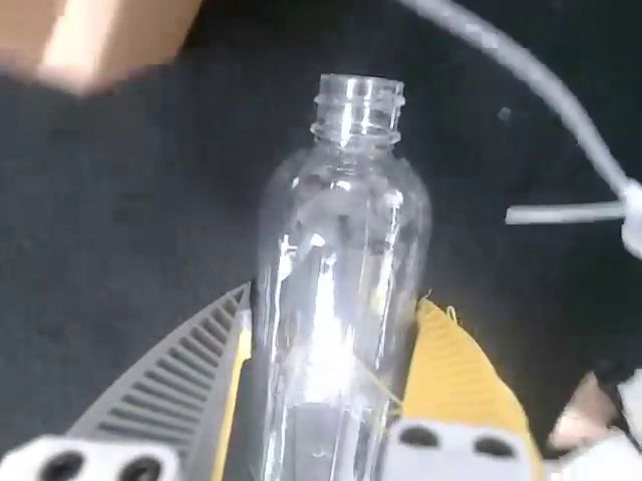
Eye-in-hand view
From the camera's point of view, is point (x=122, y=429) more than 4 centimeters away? Yes.
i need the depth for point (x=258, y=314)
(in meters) It's 0.120 meters away.
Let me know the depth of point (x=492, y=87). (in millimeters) About 127 millimeters.
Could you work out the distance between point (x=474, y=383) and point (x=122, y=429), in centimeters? Approximately 6.7 centimeters.
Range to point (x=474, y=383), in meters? Its depth is about 0.093 meters.
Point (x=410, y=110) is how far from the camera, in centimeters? About 13.0 centimeters.
